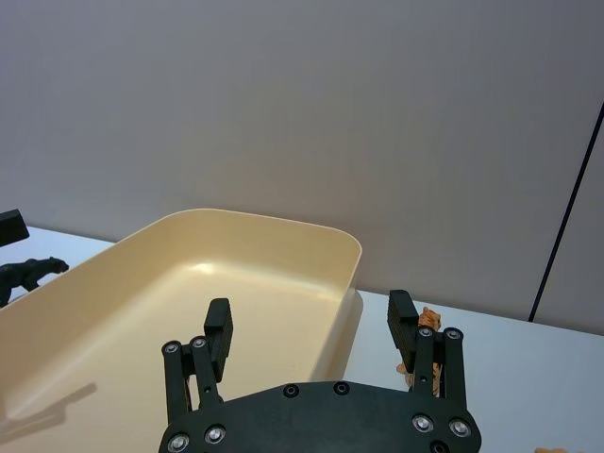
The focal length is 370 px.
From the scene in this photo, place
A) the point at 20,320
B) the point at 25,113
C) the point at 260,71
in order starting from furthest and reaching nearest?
the point at 25,113
the point at 260,71
the point at 20,320

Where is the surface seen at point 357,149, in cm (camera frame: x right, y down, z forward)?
(6.0, -8.3, 39.7)

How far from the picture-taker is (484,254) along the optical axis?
0.405 m

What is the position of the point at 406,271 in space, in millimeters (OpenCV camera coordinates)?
(125, 53, 441)

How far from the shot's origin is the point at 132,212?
527 mm

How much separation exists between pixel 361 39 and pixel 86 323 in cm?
38.2

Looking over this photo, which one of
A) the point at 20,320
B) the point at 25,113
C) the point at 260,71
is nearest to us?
the point at 20,320

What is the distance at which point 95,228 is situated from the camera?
0.559 meters

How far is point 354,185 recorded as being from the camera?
0.416 meters

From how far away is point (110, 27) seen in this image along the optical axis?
1.373 feet

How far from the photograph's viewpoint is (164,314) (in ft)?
1.349

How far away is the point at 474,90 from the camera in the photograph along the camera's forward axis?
13.49 inches

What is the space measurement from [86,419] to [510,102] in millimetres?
455

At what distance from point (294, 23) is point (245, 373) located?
1.115ft

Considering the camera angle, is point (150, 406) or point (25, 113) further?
point (25, 113)

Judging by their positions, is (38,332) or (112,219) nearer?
(38,332)

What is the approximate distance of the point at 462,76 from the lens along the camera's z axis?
0.340m

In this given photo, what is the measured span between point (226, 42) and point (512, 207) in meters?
0.341

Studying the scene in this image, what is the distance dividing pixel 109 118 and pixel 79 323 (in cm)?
26.1

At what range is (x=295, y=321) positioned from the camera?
1.351ft

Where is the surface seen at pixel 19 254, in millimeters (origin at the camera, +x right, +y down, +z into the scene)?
(-402, 39, 525)

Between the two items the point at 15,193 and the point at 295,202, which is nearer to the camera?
the point at 295,202

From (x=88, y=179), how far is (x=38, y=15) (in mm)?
203
